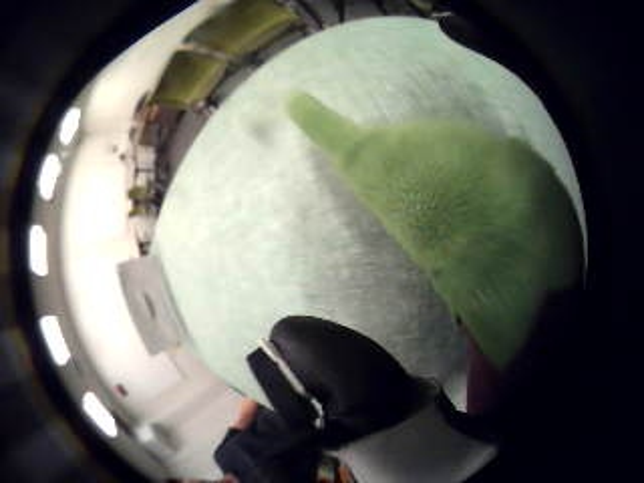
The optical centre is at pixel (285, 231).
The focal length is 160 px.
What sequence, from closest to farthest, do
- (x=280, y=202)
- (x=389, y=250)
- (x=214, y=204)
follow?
1. (x=389, y=250)
2. (x=280, y=202)
3. (x=214, y=204)

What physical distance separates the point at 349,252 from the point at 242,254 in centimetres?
10.7

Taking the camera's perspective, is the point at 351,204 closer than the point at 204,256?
Yes

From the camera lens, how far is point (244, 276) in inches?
6.42

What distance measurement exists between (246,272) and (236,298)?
4.7cm

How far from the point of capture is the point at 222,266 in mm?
185

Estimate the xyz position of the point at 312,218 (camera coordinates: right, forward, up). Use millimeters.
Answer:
(20, 113, 9)

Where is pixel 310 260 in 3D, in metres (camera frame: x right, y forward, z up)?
(0.019, 0.118, -0.023)

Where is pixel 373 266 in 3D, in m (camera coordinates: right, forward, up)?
(0.057, 0.092, -0.023)

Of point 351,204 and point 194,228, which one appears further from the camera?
point 194,228

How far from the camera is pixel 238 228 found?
6.26 inches

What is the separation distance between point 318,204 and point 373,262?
0.054 m

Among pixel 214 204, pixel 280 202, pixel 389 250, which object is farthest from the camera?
pixel 214 204

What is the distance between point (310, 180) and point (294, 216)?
0.030 meters

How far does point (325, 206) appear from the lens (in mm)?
107

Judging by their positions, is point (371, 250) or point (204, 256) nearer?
point (371, 250)

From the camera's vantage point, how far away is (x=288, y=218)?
0.124m

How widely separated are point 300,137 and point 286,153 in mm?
17

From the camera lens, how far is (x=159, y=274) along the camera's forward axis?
413 millimetres

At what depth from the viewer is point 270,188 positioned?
13.1 cm

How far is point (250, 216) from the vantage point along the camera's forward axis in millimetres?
148

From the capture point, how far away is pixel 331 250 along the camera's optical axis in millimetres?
108

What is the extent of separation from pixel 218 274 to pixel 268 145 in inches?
6.56
